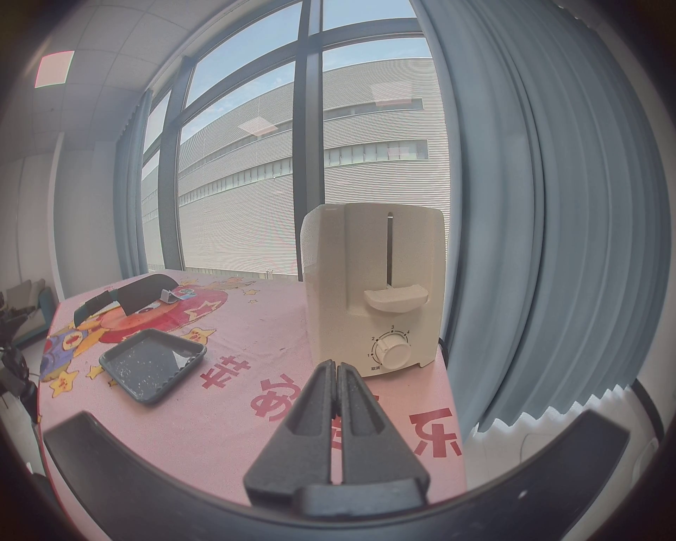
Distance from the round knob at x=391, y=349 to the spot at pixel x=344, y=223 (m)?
About 0.098 metres apart.
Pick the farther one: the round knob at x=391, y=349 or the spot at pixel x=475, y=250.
The spot at pixel x=475, y=250 is deeper.
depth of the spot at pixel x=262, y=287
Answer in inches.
16.8 inches from the camera.
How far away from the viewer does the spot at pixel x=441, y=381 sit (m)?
I'd say 0.137 metres.
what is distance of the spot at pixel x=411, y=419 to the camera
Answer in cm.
Looks like 10.4 centimetres.
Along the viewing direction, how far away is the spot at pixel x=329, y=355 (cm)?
Somewhere near 13.6 centimetres.
